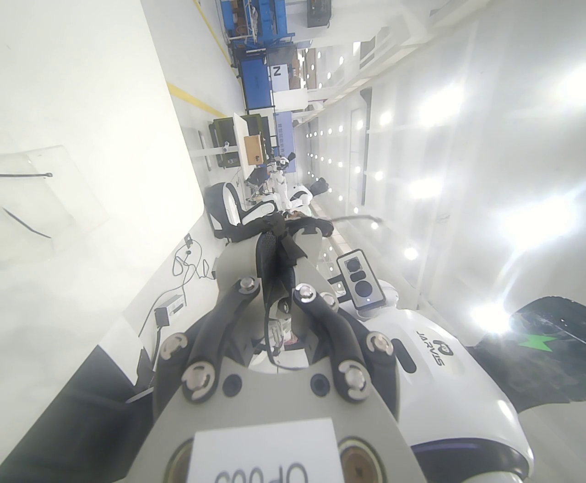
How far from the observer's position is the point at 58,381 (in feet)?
0.74

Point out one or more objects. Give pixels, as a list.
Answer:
- clear tray (59, 147)

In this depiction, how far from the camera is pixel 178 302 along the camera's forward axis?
5.120ft

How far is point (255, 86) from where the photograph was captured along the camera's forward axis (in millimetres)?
5790

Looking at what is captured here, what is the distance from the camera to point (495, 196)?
3194 millimetres

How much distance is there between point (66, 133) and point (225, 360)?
1.243 feet

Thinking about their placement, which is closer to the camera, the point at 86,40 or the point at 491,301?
the point at 86,40

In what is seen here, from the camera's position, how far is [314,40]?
4814 millimetres

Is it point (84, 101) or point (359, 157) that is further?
point (359, 157)

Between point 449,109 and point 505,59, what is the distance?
32.06 inches

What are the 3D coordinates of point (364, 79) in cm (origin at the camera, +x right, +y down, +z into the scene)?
(217.4, -423.9, 538.9)

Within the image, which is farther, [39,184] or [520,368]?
[520,368]

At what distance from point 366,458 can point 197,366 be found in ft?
0.17

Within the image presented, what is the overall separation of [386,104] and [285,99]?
2.87 m

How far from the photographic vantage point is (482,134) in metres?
3.25

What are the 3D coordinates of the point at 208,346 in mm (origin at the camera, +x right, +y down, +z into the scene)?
(-25, 36, 70)

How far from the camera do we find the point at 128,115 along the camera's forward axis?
394mm

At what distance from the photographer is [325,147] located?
6.97 m
